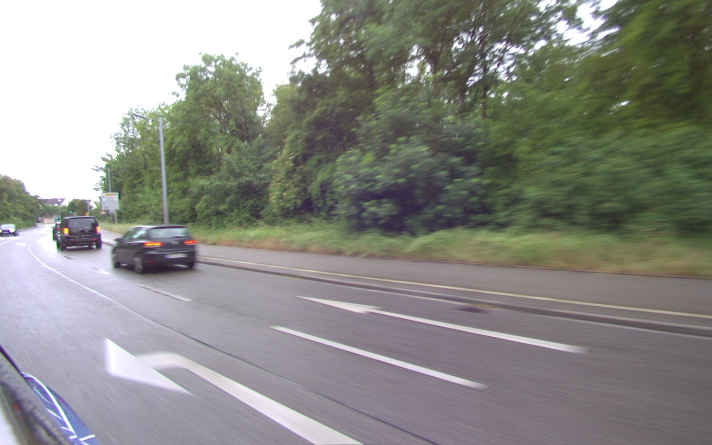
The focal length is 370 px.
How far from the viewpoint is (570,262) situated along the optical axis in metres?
8.51

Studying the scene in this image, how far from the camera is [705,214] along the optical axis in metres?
7.31

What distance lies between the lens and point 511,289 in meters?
7.13

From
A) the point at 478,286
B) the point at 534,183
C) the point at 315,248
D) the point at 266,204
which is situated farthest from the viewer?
the point at 266,204

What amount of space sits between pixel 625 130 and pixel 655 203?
4.20 meters

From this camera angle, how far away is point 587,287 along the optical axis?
6738mm

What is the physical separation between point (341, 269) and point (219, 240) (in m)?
11.7

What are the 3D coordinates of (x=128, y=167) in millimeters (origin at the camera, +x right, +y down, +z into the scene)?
(-31609, -7488, 52663)

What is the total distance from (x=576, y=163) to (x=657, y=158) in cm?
180

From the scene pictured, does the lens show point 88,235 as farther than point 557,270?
Yes

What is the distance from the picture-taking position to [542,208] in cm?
1034

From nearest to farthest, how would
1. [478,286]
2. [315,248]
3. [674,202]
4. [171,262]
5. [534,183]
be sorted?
[478,286] < [674,202] < [171,262] < [534,183] < [315,248]

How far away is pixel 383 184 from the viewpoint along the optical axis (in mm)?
13354

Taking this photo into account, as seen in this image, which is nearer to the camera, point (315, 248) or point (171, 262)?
point (171, 262)

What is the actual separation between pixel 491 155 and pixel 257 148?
1774 centimetres

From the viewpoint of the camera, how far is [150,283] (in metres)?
9.88

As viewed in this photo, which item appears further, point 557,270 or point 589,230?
point 589,230

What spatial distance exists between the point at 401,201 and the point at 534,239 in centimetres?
516

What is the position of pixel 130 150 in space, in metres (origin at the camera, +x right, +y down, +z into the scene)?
(-30.05, -9.35, 50.58)

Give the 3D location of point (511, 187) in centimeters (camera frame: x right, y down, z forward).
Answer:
(551, -111, 1263)

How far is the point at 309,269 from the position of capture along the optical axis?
1087cm

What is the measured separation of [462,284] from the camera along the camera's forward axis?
767cm

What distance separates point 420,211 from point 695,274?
7832mm
